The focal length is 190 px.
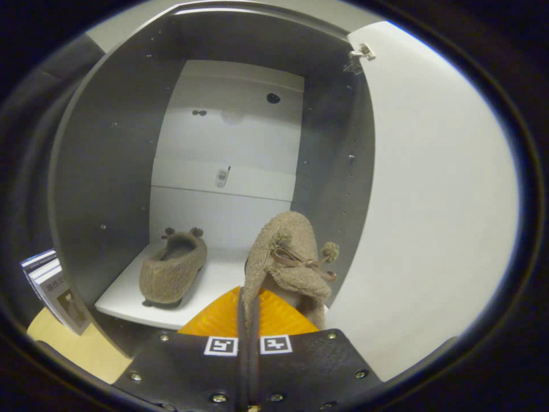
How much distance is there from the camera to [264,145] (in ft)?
1.435

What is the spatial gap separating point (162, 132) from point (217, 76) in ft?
0.768

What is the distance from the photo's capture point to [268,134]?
437mm

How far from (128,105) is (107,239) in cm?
23.6

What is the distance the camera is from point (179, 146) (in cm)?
37.5

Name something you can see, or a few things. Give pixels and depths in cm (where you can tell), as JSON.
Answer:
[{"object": "shoe cabinet", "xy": [114, 171], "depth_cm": 19.4}, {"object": "white cabinet door", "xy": [428, 199]}, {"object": "white bottom shelf", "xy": [119, 300], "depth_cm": 14.3}, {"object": "matching tan shoe", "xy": [172, 269], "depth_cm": 17.7}, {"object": "tan fuzzy shoe", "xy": [289, 257]}]

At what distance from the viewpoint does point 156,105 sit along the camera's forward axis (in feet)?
0.925

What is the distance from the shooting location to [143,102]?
0.720ft

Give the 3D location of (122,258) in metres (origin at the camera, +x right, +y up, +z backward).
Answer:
(-0.253, -0.100, -0.226)

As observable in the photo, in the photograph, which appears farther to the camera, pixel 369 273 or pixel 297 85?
pixel 297 85

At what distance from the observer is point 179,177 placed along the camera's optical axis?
386mm

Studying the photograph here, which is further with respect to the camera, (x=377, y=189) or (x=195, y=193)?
(x=195, y=193)

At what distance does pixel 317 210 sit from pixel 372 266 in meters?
0.181

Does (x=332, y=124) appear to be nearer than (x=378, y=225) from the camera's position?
No

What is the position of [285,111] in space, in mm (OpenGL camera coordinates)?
(38, 289, -441)

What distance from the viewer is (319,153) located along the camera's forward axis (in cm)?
36.0

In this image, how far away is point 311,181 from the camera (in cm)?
38.3

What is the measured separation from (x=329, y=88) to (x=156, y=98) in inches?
14.23
